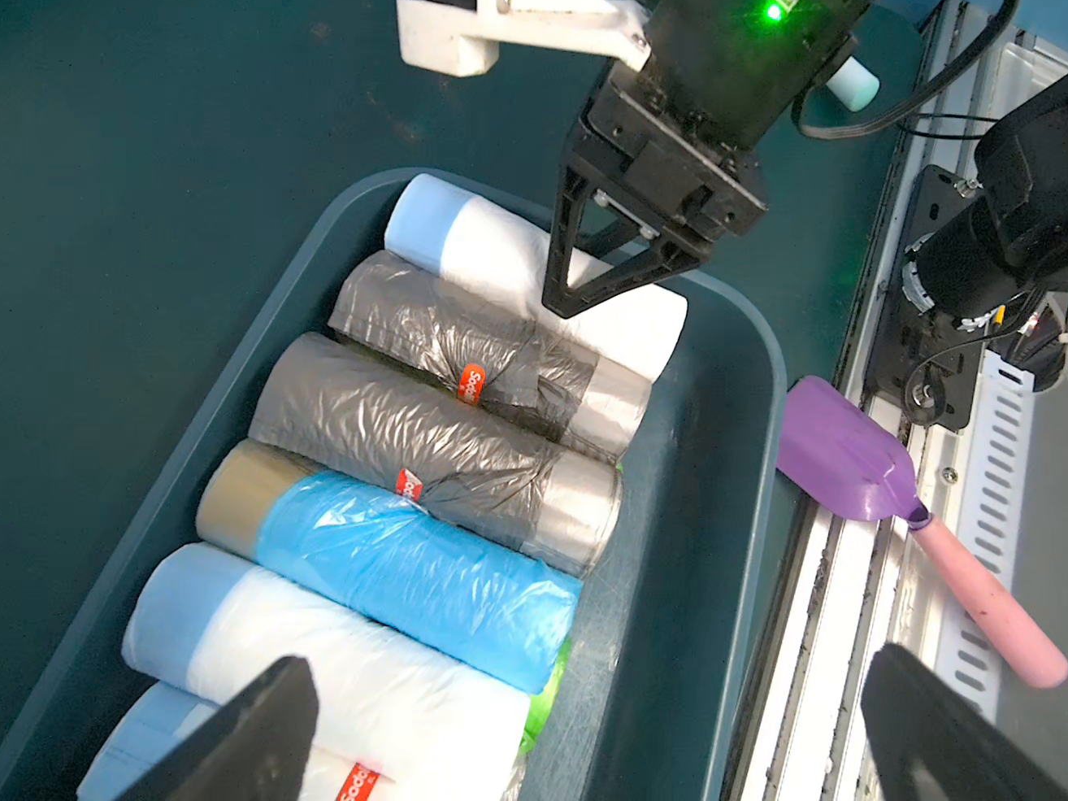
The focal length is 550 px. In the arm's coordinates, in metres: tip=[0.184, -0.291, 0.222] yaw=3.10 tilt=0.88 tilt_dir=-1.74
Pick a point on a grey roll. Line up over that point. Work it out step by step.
Grey roll: at (564, 392)
Spot straight below the gripper: (536, 628)
Offset right in the picture: about 0.010 m
Offset up in the picture: about 0.091 m
Picture right, in the arm's axes = (cos(yaw), sin(yaw)) = (cos(3.10), sin(3.10)) = (-0.999, 0.042)
Picture up, in the arm's axes = (-sin(yaw), cos(yaw)) = (-0.042, -0.999)
Move = offset right * picture right + offset up * picture up = 0.010 * (-0.999, 0.042) + 0.091 * (-0.042, -0.999) = (-0.014, -0.090) m
Goal = tip + move = (0.184, -0.291) + (-0.014, -0.090) = (0.170, -0.381) m
Length of the move = sqrt((-0.014)^2 + (-0.090)^2) = 0.091 m
Lined up to begin with (within 0.02 m)? 0.091 >= 0.02, so no
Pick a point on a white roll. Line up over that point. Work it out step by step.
White roll: at (418, 717)
Spot straight below the gripper: (536, 628)
Offset right in the picture: about -0.042 m
Offset up in the picture: about -0.027 m
Picture right, in the arm's axes = (cos(yaw), sin(yaw)) = (cos(3.10), sin(3.10)) = (-0.999, 0.042)
Picture up, in the arm's axes = (-sin(yaw), cos(yaw)) = (-0.042, -0.999)
Move = offset right * picture right + offset up * picture up = -0.042 * (-0.999, 0.042) + (-0.027) * (-0.042, -0.999) = (0.043, 0.025) m
Goal = tip + move = (0.184, -0.291) + (0.043, 0.025) = (0.227, -0.266) m
Length of the move = sqrt(0.043^2 + 0.025^2) = 0.050 m
Lined up to begin with (within 0.02 m)? 0.050 >= 0.02, so no
